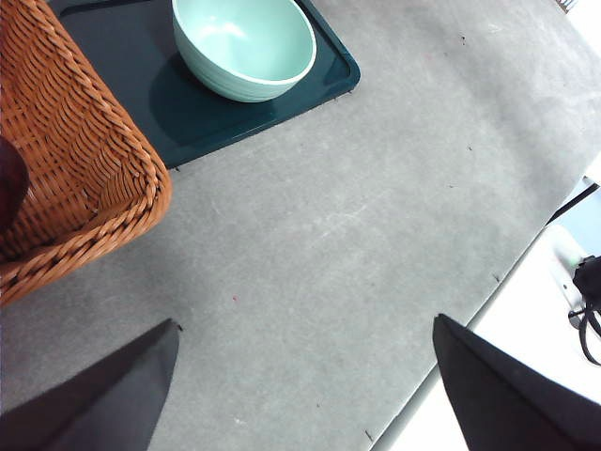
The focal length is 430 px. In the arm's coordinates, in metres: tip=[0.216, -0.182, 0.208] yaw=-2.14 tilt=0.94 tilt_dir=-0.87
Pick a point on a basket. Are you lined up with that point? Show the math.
Basket: at (85, 169)
Spot straight below the gripper: (198, 407)
Offset right in the image ≈ -0.095 m
Offset up in the image ≈ 0.136 m
Image right, in the arm's axes = (cos(yaw), sin(yaw)) = (cos(-2.14), sin(-2.14)) = (-0.539, -0.842)
Image up, in the arm's axes = (-sin(yaw), cos(yaw)) = (0.842, -0.539)
Move = offset right × image right + offset up × image up = -0.095 × (-0.539, -0.842) + 0.136 × (0.842, -0.539) = (0.166, 0.007) m
Goal = tip + move = (0.216, -0.182) + (0.166, 0.007) = (0.382, -0.175) m
Length of the move = √(0.166² + 0.007²) = 0.166 m
Lined up (within 0.02 m)? 0.166 ≥ 0.02, so no
